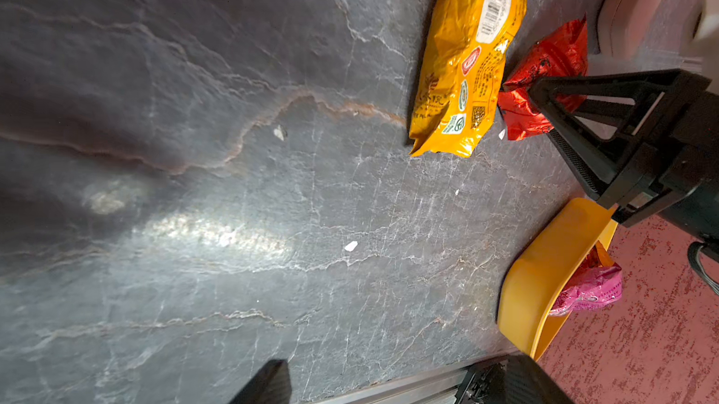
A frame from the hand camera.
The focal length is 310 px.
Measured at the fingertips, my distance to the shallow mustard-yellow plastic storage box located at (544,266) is 34.7 cm.
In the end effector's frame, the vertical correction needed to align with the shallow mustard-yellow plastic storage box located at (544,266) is 16.0 cm down.
